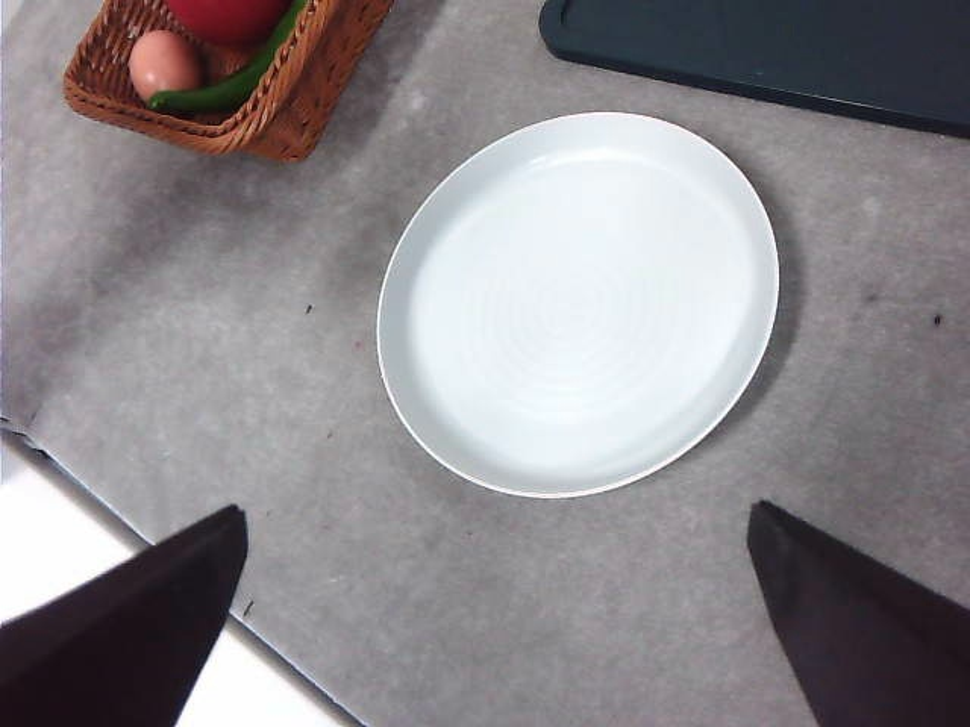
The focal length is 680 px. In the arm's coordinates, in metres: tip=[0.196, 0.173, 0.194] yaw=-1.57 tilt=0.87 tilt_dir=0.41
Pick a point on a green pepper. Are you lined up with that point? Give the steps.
Green pepper: pixel (235, 84)
Where the gripper would land if lowered straight down: (685, 599)
Error right in the picture ≈ -0.221 m
Error up in the picture ≈ 0.291 m
Picture right, in the arm's axes = (cos(yaw), sin(yaw)) = (cos(-1.57), sin(-1.57)) = (0.001, -1.000)
Picture up, in the arm's axes = (-sin(yaw), cos(yaw)) = (1.000, 0.001)
Move = error right * picture right + error up * picture up = -0.221 * (0.001, -1.000) + 0.291 * (1.000, 0.001) = (0.291, 0.221) m
Goal = tip + move = (0.196, 0.173) + (0.291, 0.221) = (0.487, 0.394) m
Distance to move = sqrt(0.291^2 + 0.221^2) = 0.365 m
Lined up (within 0.02 m)? 0.365 >= 0.02, so no
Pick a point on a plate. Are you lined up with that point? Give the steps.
Plate: pixel (575, 303)
Where the gripper would land if lowered straight down: (685, 599)
Error right in the picture ≈ -0.035 m
Error up in the picture ≈ 0.132 m
Picture right, in the arm's axes = (cos(yaw), sin(yaw)) = (cos(-1.57), sin(-1.57)) = (0.001, -1.000)
Picture up, in the arm's axes = (-sin(yaw), cos(yaw)) = (1.000, 0.001)
Move = error right * picture right + error up * picture up = -0.035 * (0.001, -1.000) + 0.132 * (1.000, 0.001) = (0.132, 0.035) m
Goal = tip + move = (0.196, 0.173) + (0.132, 0.035) = (0.328, 0.208) m
Distance to move = sqrt(0.132^2 + 0.035^2) = 0.137 m
Lined up (within 0.02 m)? 0.137 >= 0.02, so no
